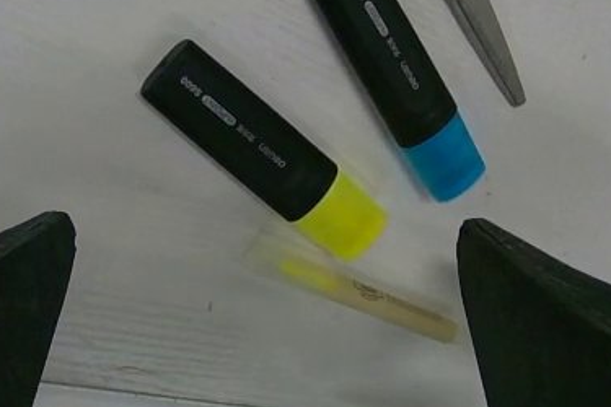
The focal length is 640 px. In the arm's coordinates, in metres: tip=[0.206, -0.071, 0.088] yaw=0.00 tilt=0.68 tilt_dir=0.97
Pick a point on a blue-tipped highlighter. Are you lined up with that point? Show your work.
Blue-tipped highlighter: pixel (391, 62)
Where the gripper would land, going straight down: (173, 135)
Gap right in the image ≈ 0.076 m
Gap up in the image ≈ 0.022 m
Image right, in the arm's axes = (cos(yaw), sin(yaw)) = (cos(0.00), sin(0.00)) = (1.000, 0.000)
Image up, in the arm's axes = (-sin(yaw), cos(yaw)) = (0.000, 1.000)
Move = gap right × image right + gap up × image up = 0.076 × (1.000, 0.000) + 0.022 × (0.000, 1.000) = (0.076, 0.022) m
Target = tip + move = (0.206, -0.071) + (0.076, 0.022) = (0.282, -0.049) m
Length of the move = √(0.076² + 0.022²) = 0.079 m
Lined up (within 0.02 m)? 0.079 ≥ 0.02, so no
